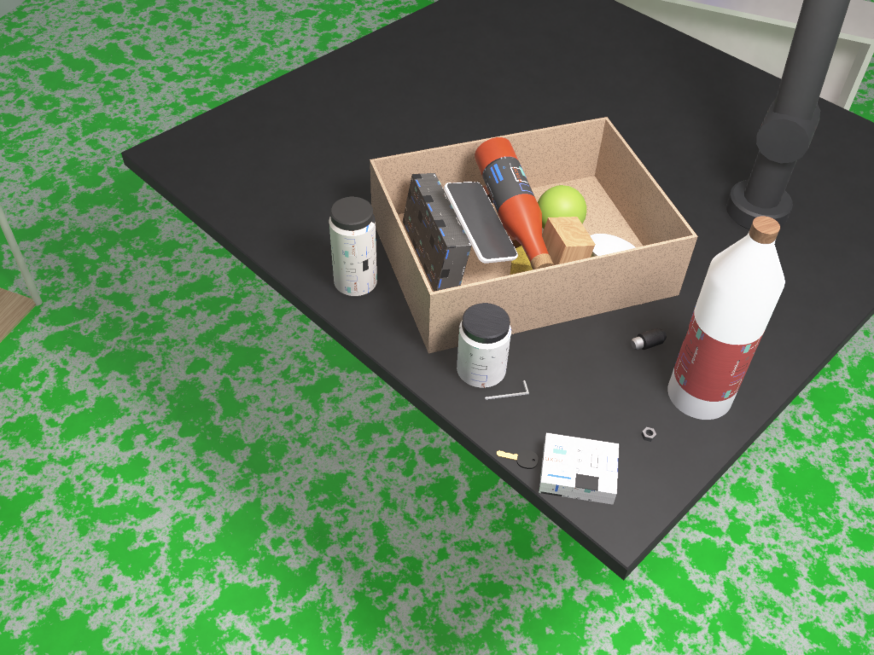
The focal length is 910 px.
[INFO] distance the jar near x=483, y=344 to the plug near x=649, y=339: 0.26 m
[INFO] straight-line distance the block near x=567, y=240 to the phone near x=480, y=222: 0.13 m
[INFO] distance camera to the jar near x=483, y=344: 1.19 m
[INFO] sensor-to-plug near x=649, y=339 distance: 1.29 m
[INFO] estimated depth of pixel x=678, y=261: 1.32 m
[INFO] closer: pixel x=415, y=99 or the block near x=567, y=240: the block near x=567, y=240
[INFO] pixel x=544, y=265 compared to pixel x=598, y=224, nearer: pixel x=544, y=265
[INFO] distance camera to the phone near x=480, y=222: 1.33 m
